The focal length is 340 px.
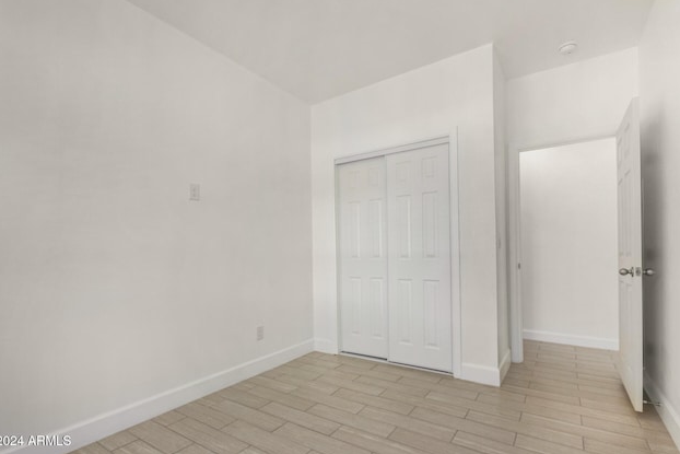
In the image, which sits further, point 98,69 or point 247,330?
point 247,330

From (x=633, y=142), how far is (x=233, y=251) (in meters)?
2.98

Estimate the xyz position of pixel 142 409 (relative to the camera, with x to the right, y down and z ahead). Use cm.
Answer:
(-128, 118, 223)

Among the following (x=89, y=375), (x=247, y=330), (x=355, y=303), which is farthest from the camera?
(x=355, y=303)

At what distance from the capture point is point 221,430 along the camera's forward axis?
2115 millimetres

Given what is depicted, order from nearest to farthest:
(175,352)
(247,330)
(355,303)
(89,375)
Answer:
(89,375) → (175,352) → (247,330) → (355,303)

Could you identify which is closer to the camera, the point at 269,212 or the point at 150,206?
the point at 150,206

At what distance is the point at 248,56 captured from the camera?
2915mm

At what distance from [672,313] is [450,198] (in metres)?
1.56

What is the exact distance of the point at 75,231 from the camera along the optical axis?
78.3 inches

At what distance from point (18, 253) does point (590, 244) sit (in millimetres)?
4866

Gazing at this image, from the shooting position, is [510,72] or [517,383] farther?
[510,72]

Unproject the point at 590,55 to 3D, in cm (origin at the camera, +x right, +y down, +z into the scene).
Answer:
(216, -148, 293)

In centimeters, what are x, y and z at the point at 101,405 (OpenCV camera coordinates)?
(-142, 106, 205)

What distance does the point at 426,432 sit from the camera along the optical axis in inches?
79.9

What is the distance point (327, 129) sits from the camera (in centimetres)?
375

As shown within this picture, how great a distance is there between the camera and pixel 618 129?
275 centimetres

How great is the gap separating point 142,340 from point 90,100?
5.05ft

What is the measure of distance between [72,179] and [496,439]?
9.35 feet

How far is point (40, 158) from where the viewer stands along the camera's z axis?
73.7 inches

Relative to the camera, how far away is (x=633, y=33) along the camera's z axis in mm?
2623

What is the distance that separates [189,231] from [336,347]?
1924mm

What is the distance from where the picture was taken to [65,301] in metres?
1.93
